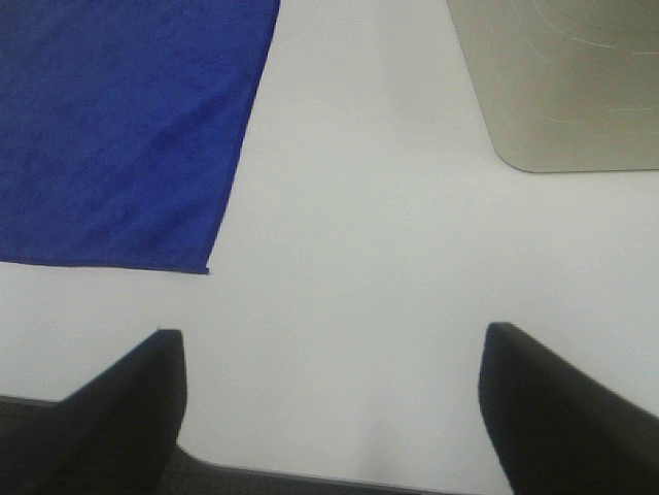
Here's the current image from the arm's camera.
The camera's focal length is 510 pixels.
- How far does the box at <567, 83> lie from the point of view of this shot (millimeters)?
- around 343 millimetres
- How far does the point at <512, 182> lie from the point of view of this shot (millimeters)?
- around 428 millimetres
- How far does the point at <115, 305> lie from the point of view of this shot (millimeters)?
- around 368 millimetres
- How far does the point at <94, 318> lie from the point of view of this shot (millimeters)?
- around 362 millimetres
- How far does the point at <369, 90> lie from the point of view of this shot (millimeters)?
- around 490 millimetres
